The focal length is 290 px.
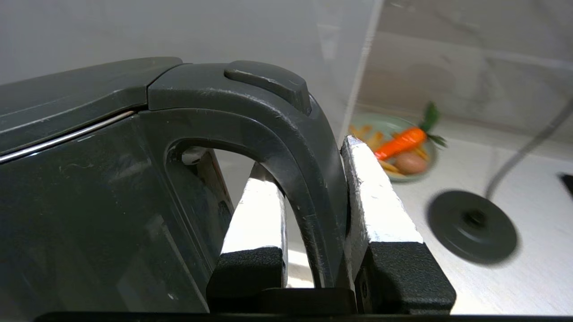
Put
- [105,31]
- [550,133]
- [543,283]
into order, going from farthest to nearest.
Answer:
[550,133] → [543,283] → [105,31]

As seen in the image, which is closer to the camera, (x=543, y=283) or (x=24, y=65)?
(x=24, y=65)

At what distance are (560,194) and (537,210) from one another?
0.087 meters

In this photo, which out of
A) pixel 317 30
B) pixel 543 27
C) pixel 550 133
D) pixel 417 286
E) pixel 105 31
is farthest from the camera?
pixel 550 133

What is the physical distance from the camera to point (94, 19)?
21.1 centimetres

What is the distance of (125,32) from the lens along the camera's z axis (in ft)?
0.701

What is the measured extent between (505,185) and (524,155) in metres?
0.133

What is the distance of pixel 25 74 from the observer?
265 millimetres

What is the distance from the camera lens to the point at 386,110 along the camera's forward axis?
66.6 cm

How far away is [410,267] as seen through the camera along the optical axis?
0.224ft

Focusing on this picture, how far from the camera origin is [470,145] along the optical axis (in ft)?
2.142

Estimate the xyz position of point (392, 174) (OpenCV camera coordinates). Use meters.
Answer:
(0.203, 0.015, 0.543)

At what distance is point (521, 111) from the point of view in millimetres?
600

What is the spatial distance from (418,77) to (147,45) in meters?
0.550

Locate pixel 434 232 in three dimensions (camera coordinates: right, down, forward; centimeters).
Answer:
(24.5, 10.9, 47.4)

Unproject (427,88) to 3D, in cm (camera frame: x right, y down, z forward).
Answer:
(30.4, -16.5, 61.3)

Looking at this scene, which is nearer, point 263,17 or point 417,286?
point 417,286

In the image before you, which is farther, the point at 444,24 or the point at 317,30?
the point at 444,24

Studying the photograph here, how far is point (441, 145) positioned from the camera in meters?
0.638

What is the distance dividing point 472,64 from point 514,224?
308 millimetres

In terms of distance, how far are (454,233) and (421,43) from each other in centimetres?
35.7

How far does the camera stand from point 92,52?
232 millimetres

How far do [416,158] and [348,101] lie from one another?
39.4 centimetres
